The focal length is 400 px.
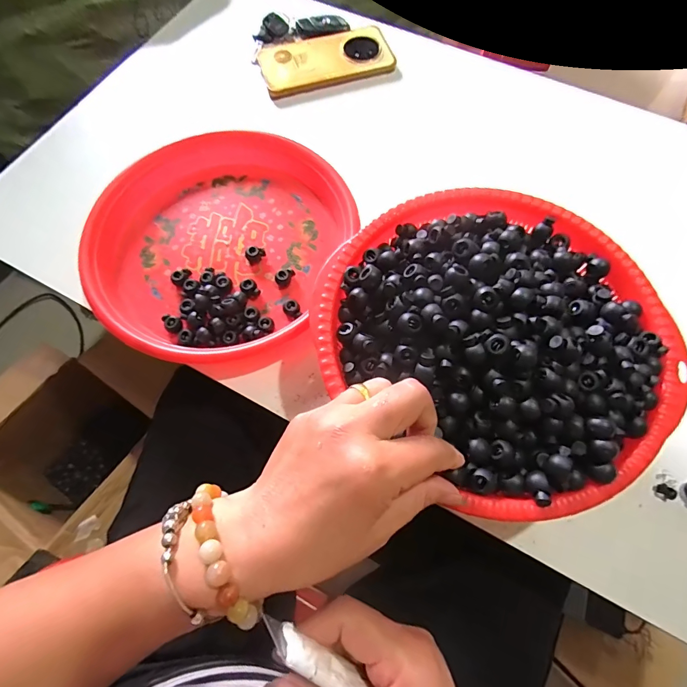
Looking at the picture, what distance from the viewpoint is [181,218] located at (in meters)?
0.40

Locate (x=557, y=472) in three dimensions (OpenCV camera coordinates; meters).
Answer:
(0.123, 0.074, 0.227)

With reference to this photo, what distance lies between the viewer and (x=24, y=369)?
1.969 ft

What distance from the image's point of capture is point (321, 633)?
194mm

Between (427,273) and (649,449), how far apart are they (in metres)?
0.17

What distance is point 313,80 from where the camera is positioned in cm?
47.0

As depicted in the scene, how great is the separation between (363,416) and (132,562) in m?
0.14

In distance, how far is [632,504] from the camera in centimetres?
31.0

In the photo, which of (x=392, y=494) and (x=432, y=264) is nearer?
(x=392, y=494)

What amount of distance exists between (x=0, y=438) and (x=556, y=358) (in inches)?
28.58

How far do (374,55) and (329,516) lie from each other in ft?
1.72

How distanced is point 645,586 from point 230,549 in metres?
0.31

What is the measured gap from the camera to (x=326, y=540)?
0.598 feet

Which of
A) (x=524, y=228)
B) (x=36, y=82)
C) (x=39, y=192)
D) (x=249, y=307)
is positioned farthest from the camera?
(x=36, y=82)

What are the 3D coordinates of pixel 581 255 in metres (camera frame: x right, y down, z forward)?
(0.178, -0.065, 0.295)

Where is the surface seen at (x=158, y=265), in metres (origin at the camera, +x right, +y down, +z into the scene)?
(-0.176, -0.074, 0.378)

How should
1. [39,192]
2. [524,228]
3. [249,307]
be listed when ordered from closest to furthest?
[524,228], [249,307], [39,192]

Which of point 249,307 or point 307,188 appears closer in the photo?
point 249,307

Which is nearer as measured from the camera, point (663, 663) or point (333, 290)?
point (333, 290)

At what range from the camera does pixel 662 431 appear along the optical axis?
0.806 ft

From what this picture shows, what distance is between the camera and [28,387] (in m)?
0.58

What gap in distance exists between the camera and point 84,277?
0.35 m

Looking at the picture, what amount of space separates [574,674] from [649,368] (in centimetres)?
64.7
